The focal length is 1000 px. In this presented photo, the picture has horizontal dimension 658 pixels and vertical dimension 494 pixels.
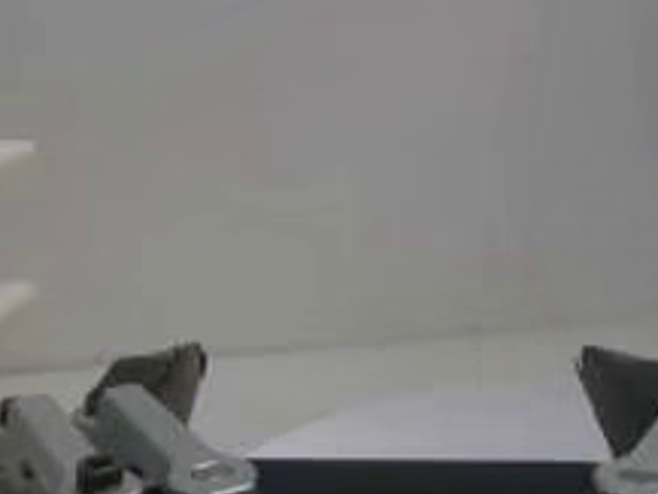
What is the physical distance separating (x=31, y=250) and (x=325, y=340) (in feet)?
0.73

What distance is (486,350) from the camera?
682 millimetres

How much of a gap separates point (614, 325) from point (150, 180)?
1.114ft

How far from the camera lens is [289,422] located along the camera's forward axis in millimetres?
599

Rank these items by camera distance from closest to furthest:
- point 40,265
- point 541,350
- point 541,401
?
point 541,401 < point 541,350 < point 40,265

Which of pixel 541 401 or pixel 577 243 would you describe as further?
pixel 577 243

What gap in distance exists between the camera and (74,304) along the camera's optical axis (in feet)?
2.41

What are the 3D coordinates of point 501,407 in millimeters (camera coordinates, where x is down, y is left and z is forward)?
(84, -92, 536)

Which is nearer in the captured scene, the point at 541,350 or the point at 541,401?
the point at 541,401

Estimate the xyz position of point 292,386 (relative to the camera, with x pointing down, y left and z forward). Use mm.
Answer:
(88, 23, 655)

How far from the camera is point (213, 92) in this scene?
2.259 ft

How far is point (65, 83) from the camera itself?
695mm

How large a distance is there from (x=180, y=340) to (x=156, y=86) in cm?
18.5

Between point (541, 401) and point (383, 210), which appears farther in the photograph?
point (383, 210)

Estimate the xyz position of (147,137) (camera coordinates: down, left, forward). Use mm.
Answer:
(-78, 128, 700)

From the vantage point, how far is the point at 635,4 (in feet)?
2.14

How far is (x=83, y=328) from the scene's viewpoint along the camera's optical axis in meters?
0.74

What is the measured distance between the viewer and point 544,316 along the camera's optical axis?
70.9 cm

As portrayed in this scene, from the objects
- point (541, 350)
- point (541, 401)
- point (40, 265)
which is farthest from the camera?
point (40, 265)

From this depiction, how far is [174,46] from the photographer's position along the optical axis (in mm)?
683

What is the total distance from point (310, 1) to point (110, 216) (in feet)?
0.69

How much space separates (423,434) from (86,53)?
0.36 metres

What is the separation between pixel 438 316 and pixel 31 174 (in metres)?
0.31
